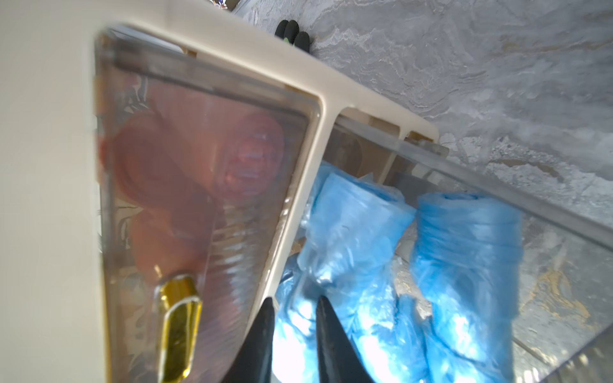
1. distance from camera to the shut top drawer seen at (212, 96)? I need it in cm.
about 6.0 cm
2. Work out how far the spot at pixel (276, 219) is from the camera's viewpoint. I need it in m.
about 0.099 m
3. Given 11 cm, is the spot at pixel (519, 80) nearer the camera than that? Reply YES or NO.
NO
